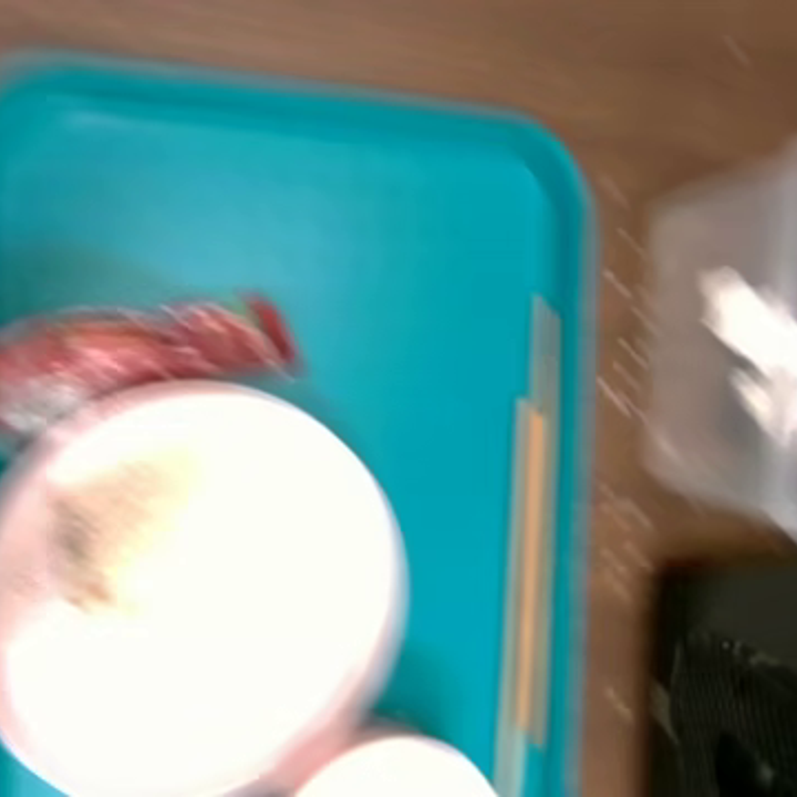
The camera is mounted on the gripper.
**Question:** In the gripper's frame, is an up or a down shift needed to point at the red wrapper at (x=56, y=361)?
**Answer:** down

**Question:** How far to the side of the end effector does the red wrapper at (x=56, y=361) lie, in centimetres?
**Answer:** left by 11 centimetres

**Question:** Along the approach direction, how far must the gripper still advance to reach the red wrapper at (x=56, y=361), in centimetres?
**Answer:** 19 centimetres

